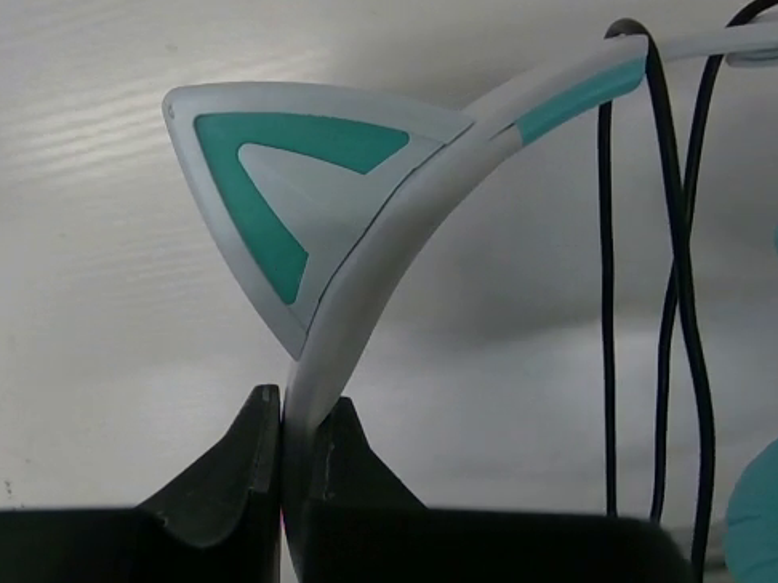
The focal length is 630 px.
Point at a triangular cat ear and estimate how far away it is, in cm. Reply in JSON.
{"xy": [293, 167], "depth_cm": 10.8}
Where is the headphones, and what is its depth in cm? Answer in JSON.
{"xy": [322, 184], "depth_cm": 10.9}
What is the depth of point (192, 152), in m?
0.11
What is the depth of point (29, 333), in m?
0.28
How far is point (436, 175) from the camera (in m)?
0.10
